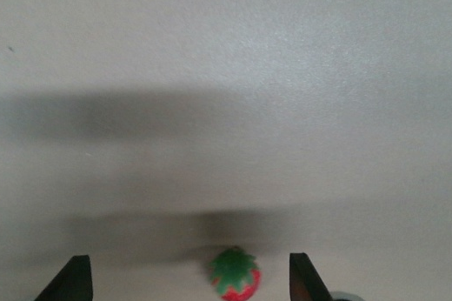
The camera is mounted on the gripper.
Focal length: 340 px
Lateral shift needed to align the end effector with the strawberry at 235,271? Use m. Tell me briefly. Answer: 0.024 metres right, approximately.
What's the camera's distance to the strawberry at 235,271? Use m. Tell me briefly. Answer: Maybe 0.203 metres.
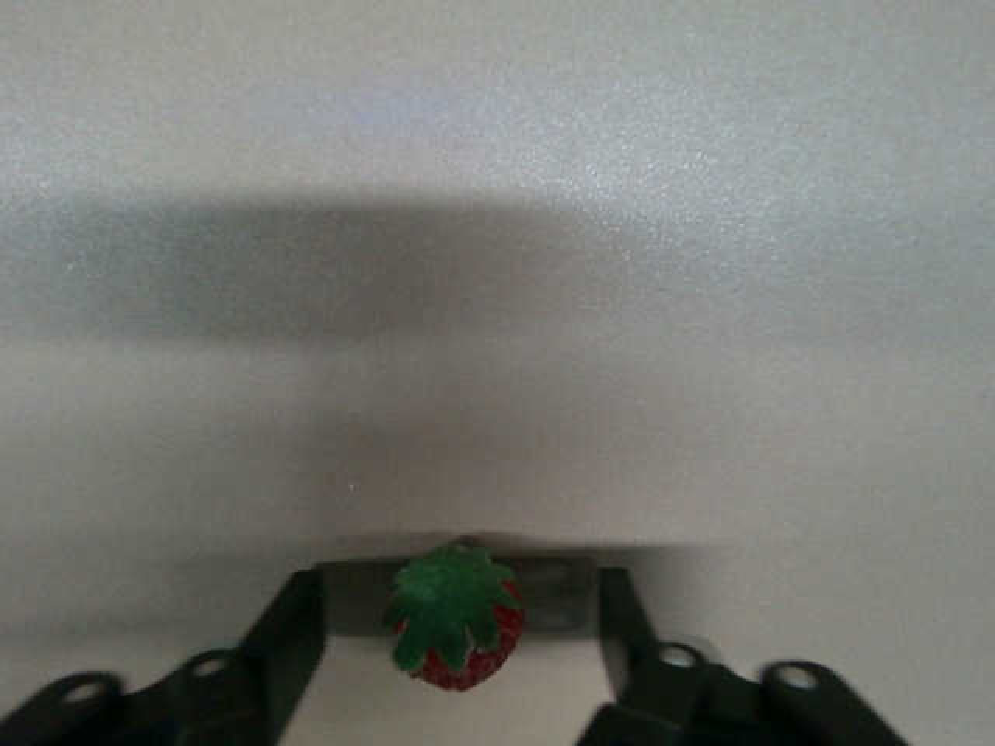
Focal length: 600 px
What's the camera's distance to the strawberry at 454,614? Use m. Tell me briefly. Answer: Maybe 0.131 metres.
